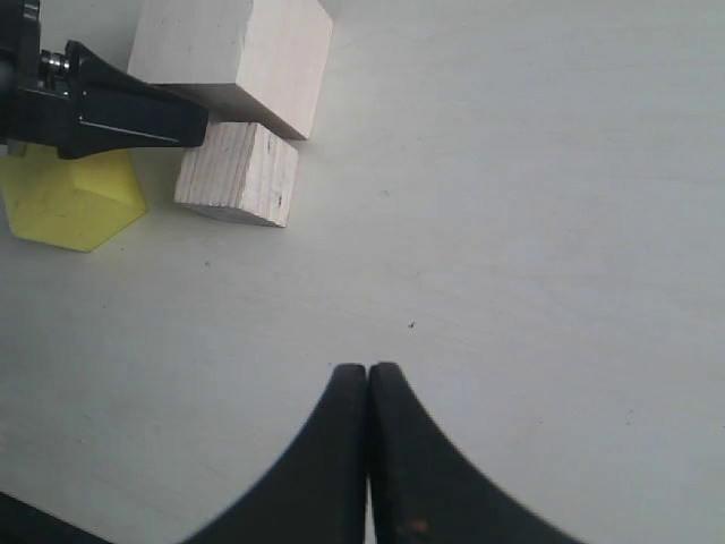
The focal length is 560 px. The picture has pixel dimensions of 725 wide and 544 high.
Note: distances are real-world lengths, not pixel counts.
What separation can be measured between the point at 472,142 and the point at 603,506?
190 mm

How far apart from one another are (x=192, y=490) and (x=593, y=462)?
0.230 m

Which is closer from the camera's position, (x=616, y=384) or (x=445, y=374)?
(x=616, y=384)

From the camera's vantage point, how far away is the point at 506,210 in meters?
0.295

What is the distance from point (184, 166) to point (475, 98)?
17.0cm

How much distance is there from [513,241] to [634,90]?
95 millimetres

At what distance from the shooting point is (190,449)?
0.347 metres

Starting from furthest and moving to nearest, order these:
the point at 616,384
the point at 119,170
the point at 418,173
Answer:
the point at 119,170
the point at 418,173
the point at 616,384

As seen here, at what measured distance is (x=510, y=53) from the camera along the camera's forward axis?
310 millimetres

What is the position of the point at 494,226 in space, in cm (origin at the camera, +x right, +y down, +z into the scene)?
(7.1, -1.4, 29.6)

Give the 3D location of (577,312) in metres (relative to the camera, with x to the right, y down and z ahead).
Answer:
(0.105, 0.029, 0.273)

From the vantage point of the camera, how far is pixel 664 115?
0.896 ft

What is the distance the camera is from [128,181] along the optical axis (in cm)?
39.3

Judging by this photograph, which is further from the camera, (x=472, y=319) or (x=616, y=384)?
(x=472, y=319)

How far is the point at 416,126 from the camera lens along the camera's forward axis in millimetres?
324

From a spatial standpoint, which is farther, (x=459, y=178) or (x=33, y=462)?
(x=33, y=462)

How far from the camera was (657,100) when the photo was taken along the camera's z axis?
276 mm

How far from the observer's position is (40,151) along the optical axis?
1.180 feet

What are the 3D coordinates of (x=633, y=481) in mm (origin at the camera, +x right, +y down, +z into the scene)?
(122, 102, 251)

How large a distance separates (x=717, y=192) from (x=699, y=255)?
31mm

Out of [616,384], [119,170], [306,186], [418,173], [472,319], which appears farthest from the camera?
[119,170]

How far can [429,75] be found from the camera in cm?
32.7

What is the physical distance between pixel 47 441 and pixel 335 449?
1.298 ft
